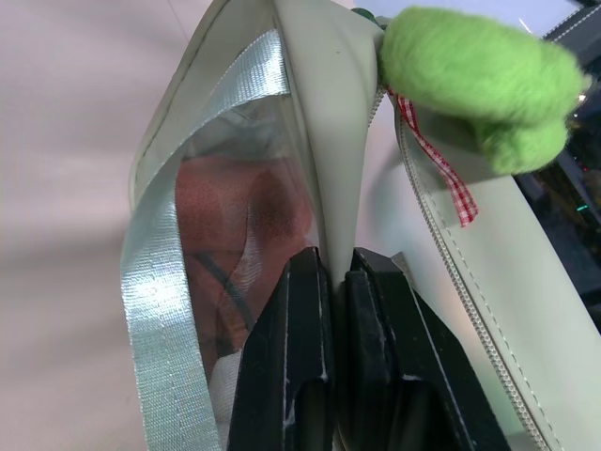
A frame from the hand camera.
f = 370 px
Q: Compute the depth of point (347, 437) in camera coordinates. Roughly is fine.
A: Depth: 7 centimetres.
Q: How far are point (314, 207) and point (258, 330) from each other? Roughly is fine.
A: It comes to 3 centimetres.
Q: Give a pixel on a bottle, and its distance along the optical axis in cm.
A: This image doesn't seem to have a bottle in it.
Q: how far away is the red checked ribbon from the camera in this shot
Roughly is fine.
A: That's 12 centimetres.
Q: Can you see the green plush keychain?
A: Yes.
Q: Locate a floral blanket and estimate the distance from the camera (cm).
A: I can't answer that: there isn't a floral blanket in the photo.
